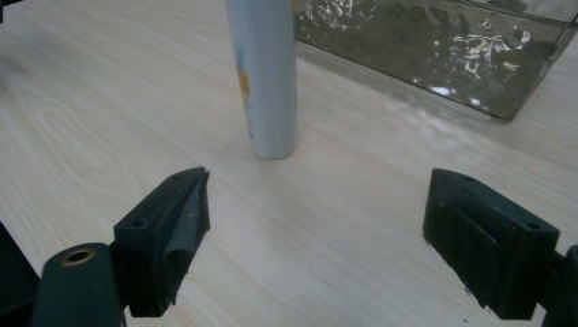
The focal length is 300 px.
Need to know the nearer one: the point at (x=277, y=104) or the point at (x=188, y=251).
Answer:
The point at (x=188, y=251)
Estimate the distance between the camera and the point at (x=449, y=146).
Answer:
Around 8.6 inches
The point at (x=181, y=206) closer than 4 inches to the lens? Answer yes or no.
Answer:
Yes
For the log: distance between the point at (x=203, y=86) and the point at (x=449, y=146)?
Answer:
Around 8.4 inches
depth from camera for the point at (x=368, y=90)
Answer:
Around 10.3 inches
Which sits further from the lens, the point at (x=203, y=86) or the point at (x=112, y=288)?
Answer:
The point at (x=203, y=86)
